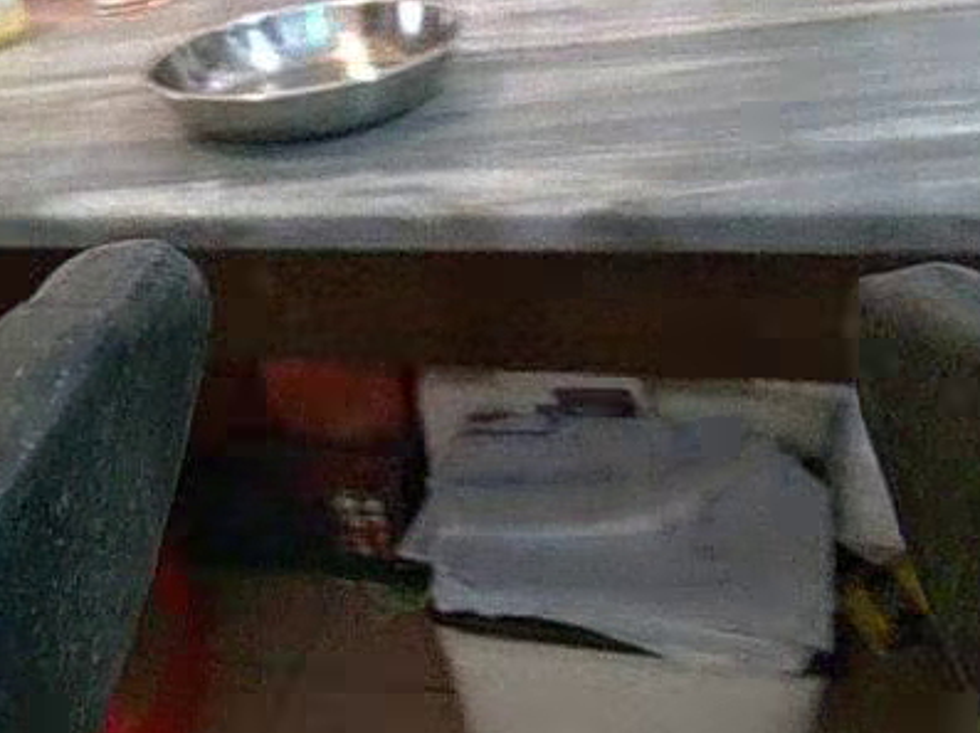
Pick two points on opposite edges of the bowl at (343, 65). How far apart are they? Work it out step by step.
True size ≈ 13.0 cm
Opposite edges: (162, 96), (451, 47)
Apparent size = √((451 - 162)² + (96 - 47)²) = 293 px
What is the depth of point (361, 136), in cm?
44.0
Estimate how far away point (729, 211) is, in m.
0.339
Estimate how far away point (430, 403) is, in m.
0.989
